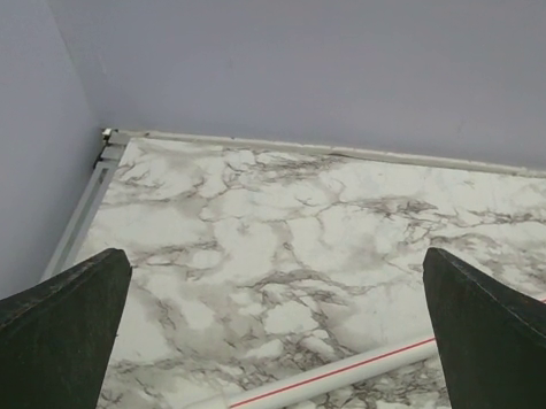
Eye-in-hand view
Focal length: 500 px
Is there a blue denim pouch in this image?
no

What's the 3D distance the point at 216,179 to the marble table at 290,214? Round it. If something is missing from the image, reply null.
11 cm

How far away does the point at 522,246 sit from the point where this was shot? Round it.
60 cm

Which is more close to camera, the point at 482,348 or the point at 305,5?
the point at 482,348

